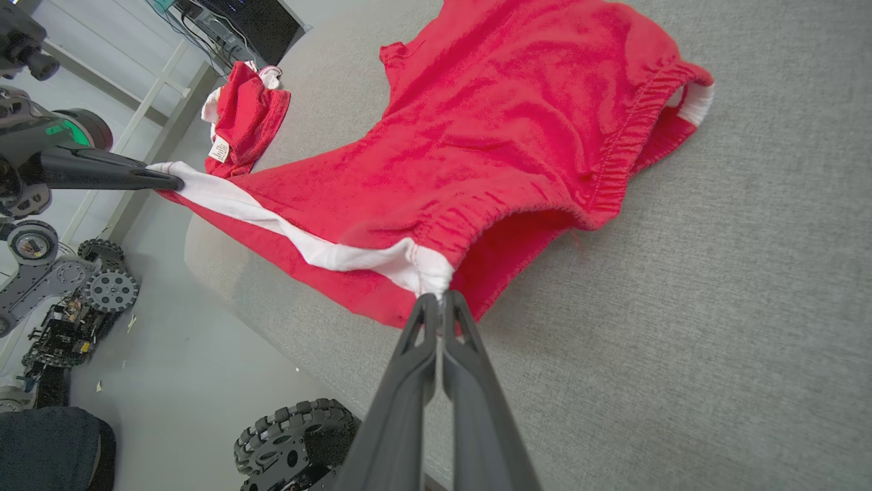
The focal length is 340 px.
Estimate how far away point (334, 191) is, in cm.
24.7
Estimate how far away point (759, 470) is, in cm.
11.6
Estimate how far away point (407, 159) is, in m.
0.24
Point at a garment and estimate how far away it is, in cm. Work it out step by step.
Location: (518, 115)
Edges: (275, 265), (672, 39)
Span in pixels = sqrt((672 - 275)**2 + (265 - 39)**2) = 457 px
Actual span ~ 25.7 cm
Depth = focal length * actual span / span in pixels = 340 * 25.7 / 457 = 19.1 cm
